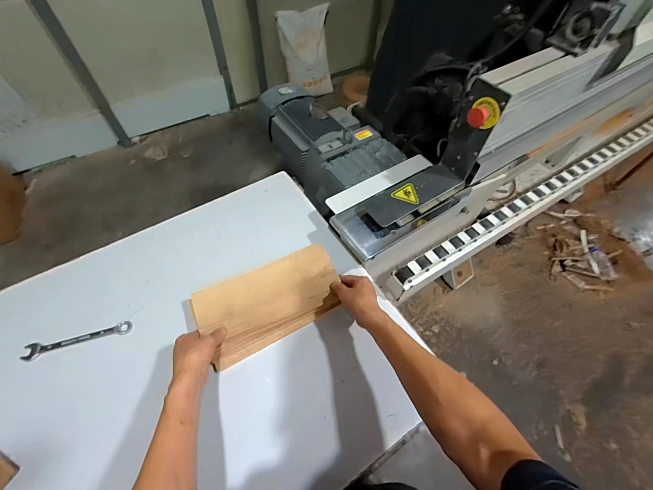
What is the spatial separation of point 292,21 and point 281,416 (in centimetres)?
257.2

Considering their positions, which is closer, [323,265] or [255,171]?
[323,265]

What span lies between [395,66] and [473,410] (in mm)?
1215

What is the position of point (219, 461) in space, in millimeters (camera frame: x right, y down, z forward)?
(-185, 373, 511)

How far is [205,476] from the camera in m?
0.496

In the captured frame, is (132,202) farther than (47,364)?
Yes

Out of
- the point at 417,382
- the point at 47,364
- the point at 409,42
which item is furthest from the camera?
the point at 409,42

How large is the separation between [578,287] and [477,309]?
0.814 m

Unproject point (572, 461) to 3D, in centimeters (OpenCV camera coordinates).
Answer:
(110.1, 96.9, 132.5)

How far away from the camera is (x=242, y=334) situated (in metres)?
0.593

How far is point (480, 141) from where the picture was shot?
644 mm

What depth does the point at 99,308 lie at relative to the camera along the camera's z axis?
646 mm

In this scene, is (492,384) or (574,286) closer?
(492,384)

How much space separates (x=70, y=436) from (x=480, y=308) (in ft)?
5.910

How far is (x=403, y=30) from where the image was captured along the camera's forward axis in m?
1.091

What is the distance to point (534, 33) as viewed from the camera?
741mm

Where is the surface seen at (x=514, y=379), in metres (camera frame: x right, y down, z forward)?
(0.934, 0.666, 1.468)

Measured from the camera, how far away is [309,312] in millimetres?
615

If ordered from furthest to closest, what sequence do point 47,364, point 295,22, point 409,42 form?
point 295,22 → point 409,42 → point 47,364

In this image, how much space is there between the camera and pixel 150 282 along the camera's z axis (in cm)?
66.6

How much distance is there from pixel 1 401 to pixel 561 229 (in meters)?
2.781

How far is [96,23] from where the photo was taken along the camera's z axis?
178.7 centimetres

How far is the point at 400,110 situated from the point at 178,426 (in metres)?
1.163
